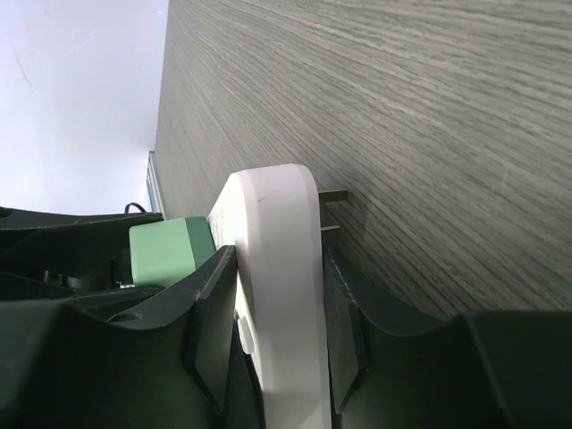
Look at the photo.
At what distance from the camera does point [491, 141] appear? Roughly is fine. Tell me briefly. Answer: From the lens, point [491, 141] is about 4 inches away.
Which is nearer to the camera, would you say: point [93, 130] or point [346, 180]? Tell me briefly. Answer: Of point [346, 180] and point [93, 130], the one nearer the lens is point [346, 180].
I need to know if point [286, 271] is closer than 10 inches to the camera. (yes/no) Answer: yes
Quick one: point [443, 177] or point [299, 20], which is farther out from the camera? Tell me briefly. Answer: Checking point [299, 20] against point [443, 177], the farther from the camera turns out to be point [299, 20].
